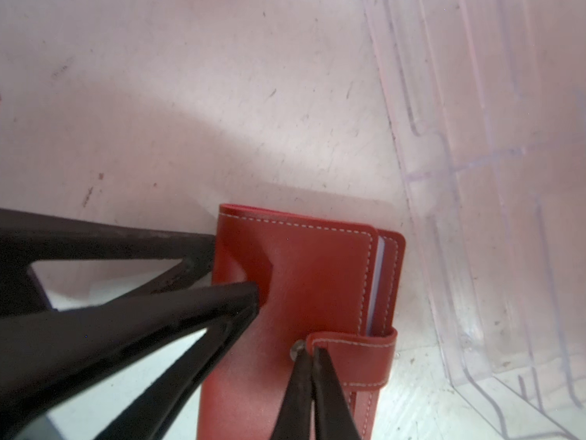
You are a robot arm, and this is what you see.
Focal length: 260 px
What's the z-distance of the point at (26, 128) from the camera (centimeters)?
13 cm
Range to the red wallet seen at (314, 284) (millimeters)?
102 mm
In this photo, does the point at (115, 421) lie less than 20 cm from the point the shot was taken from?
yes
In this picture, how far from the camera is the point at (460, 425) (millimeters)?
126 mm
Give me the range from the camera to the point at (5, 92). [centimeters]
13 cm
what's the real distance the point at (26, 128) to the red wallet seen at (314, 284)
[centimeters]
15 cm
